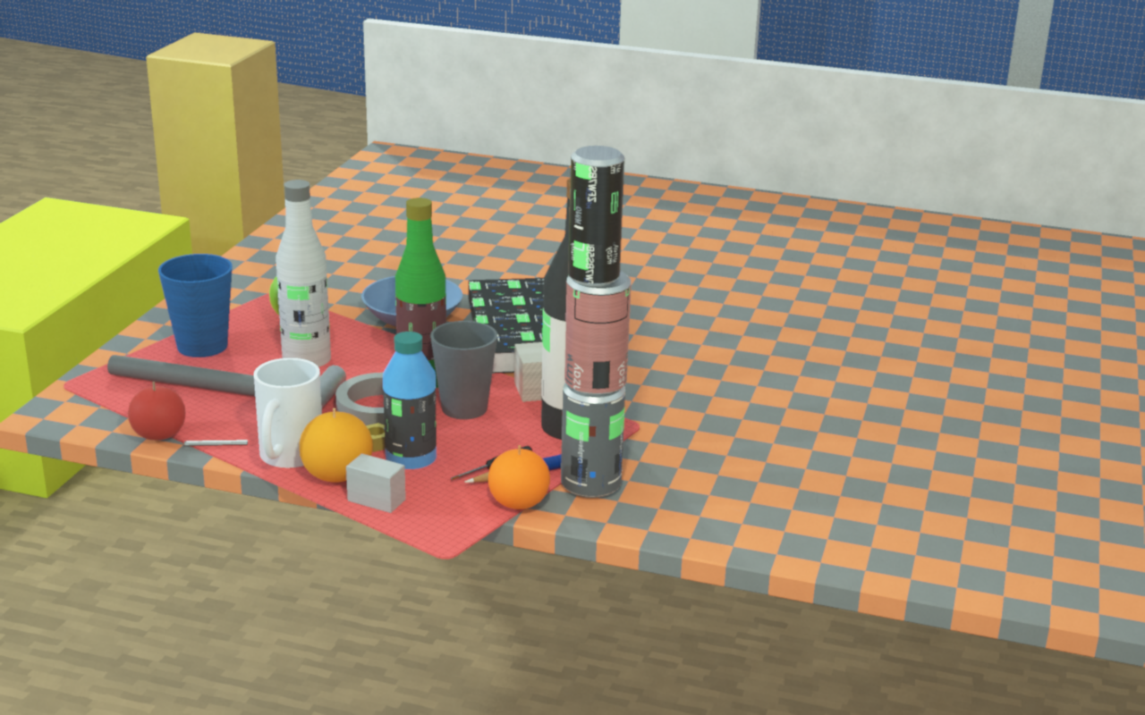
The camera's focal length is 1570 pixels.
the bottle at (302,281) / the spot at pixel (8,567) distance	1.22 meters
the bottle at (302,281) depth	1.89 meters
Distance (the cup at (198,302), the hammer at (208,376))	0.11 meters
more remote of the cup at (198,302) and the spot at pixel (8,567)	The spot at pixel (8,567)
real distance the spot at pixel (443,627) to the spot at pixel (245,398)	0.91 meters
more remote of the hammer at (208,376) and the spot at pixel (613,234)	The hammer at (208,376)
distance from camera to the mug at (285,407)	1.69 meters
more distant of the spot at pixel (443,627) / the spot at pixel (478,386)	The spot at pixel (443,627)
